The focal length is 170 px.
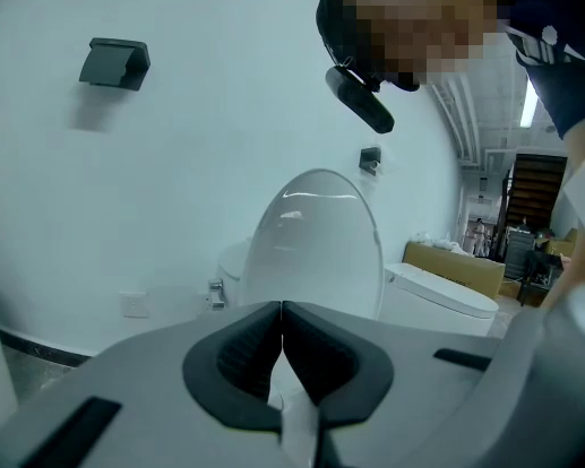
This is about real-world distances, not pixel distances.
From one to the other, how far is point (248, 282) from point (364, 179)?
910 millimetres

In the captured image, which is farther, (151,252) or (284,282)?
(151,252)

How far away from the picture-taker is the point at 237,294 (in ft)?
0.889

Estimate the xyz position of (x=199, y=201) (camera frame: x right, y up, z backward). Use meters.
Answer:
(-0.294, 0.099, -0.492)

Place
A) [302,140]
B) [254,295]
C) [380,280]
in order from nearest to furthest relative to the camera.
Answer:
[254,295] < [380,280] < [302,140]

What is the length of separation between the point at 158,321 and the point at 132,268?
21.0 cm

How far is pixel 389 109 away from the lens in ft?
3.214

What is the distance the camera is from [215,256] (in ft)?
1.808

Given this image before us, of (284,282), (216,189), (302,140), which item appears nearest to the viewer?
(284,282)

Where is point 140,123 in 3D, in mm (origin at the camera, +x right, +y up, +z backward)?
(-453, 322, -339)

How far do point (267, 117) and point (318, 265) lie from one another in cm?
56.1

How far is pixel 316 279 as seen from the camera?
1.151 feet

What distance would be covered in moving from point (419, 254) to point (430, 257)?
10.3cm

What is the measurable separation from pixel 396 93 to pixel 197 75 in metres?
1.470

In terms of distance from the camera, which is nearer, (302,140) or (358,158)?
(302,140)

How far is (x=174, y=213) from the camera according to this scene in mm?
456

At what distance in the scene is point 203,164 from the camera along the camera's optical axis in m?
0.474

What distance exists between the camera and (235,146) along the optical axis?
51.7 cm

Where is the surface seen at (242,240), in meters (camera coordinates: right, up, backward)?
(-0.177, -0.024, -0.595)

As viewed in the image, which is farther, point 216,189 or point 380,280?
point 216,189

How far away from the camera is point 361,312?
0.412m

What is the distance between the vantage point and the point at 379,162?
0.814 m

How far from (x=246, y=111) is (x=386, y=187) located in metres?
0.997
